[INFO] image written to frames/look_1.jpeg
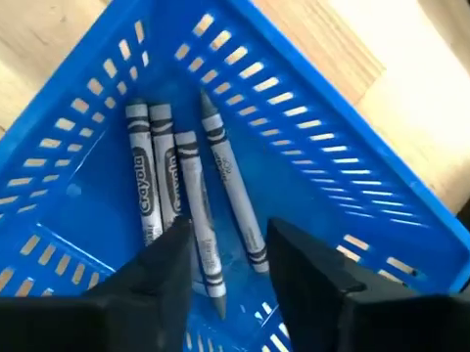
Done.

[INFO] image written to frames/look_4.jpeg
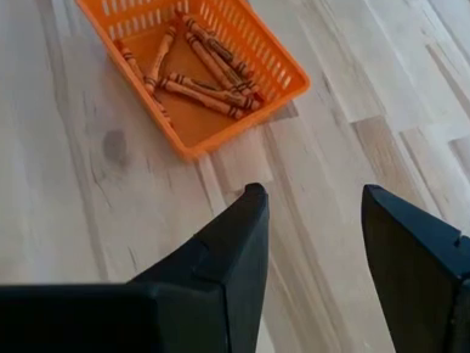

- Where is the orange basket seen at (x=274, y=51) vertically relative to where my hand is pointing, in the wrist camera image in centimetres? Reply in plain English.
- Estimate: 0.7 centimeters up.
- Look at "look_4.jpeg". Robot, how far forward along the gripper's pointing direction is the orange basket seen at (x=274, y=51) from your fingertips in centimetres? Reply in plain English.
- I'd say 21.7 centimeters.
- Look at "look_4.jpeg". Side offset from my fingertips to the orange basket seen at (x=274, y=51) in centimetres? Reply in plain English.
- For the orange basket seen at (x=274, y=51): 1.8 centimeters left.
